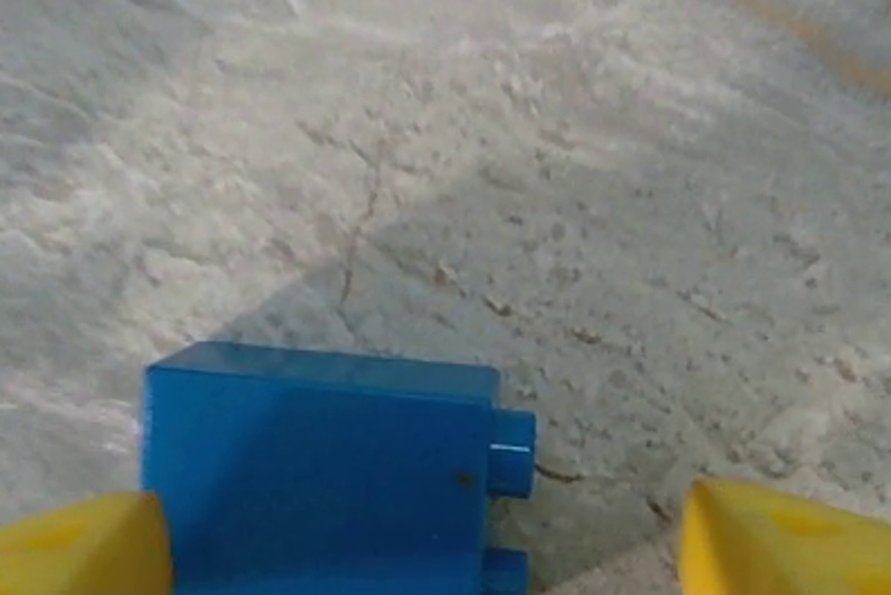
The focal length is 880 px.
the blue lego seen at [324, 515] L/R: left
